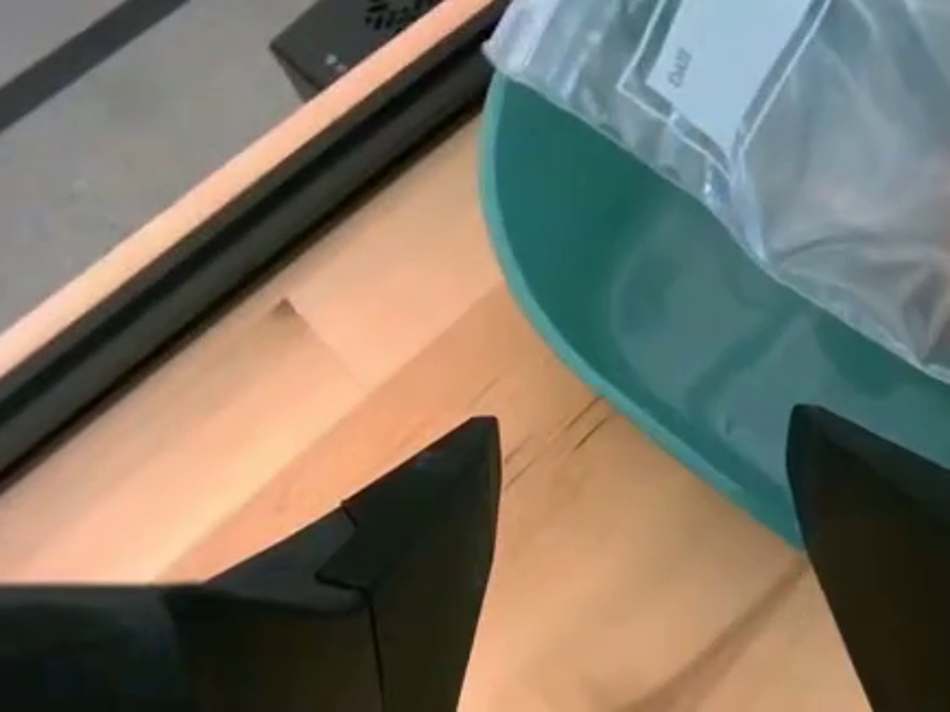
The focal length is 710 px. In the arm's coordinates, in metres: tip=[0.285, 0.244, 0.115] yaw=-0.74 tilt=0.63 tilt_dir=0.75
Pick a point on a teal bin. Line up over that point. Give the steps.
Teal bin: at (702, 348)
Spot straight below the gripper: (592, 489)
Offset right in the picture ≈ 0.036 m
Offset up in the picture ≈ 0.044 m
Picture right, in the arm's axes = (cos(yaw), sin(yaw)) = (cos(-0.74), sin(-0.74)) = (0.738, -0.674)
Picture up, in the arm's axes = (-sin(yaw), cos(yaw)) = (0.674, 0.738)
Move = offset right × picture right + offset up × picture up = 0.036 × (0.738, -0.674) + 0.044 × (0.674, 0.738) = (0.056, 0.008) m
New position = tip + move = (0.285, 0.244) + (0.056, 0.008) = (0.341, 0.252) m
Length of the move = √(0.056² + 0.008²) = 0.057 m
Lined up already (within 0.02 m)? 0.057 ≥ 0.02, so no
